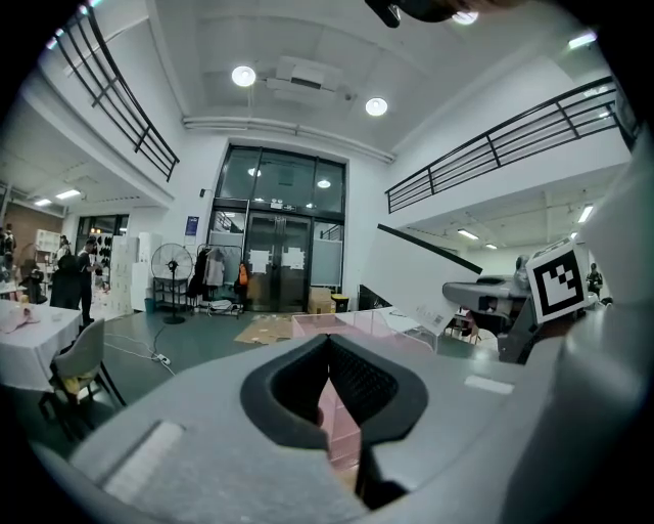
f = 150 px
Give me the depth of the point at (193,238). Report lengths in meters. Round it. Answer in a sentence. Looking through the camera, the point at (193,238) is about 2.8 m away.
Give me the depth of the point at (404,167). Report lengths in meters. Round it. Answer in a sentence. Looking through the camera, the point at (404,167) is about 3.8 m away.
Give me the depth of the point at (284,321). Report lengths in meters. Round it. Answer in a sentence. Looking through the camera, the point at (284,321) is about 3.1 m away.
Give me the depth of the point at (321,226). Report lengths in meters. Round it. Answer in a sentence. Looking through the camera, the point at (321,226) is about 4.1 m away.
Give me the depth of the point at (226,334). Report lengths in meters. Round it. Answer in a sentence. Looking through the camera, the point at (226,334) is about 2.1 m away.
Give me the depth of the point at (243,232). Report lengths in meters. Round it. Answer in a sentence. Looking through the camera, the point at (243,232) is about 3.4 m away.
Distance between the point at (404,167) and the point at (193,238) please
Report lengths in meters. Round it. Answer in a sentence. The straight-line distance between the point at (404,167) and the point at (193,238) is 5.8 m.
